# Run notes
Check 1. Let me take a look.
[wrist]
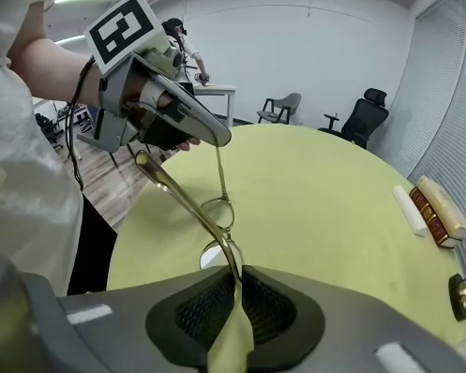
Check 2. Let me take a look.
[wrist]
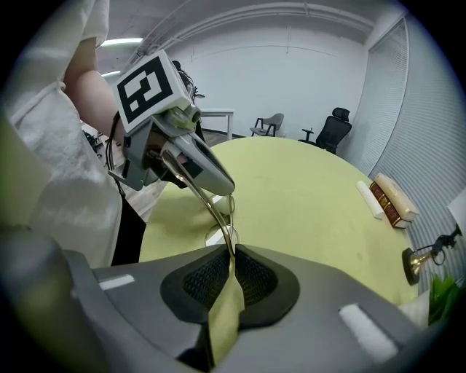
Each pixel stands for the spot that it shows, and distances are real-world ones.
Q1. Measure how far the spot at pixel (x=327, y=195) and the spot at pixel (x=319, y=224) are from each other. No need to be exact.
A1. 12 centimeters

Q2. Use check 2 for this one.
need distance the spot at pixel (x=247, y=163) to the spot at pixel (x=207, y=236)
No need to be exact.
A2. 26 centimeters

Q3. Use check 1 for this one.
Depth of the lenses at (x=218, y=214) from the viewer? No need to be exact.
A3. 21 centimeters

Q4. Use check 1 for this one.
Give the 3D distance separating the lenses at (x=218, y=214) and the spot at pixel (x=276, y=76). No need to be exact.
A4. 249 centimeters

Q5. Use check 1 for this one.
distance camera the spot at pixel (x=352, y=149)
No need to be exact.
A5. 49 centimeters

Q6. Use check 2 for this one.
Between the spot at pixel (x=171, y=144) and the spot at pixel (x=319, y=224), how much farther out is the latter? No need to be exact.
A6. 9 centimeters

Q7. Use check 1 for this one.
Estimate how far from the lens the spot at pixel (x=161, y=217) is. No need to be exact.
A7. 20 centimeters

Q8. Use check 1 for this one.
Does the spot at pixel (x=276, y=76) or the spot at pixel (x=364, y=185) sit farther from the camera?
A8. The spot at pixel (x=276, y=76)

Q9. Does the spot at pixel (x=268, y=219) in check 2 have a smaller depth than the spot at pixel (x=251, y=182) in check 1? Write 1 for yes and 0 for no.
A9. 1

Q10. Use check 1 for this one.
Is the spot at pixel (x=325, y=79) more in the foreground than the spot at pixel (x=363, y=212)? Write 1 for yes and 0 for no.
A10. 0

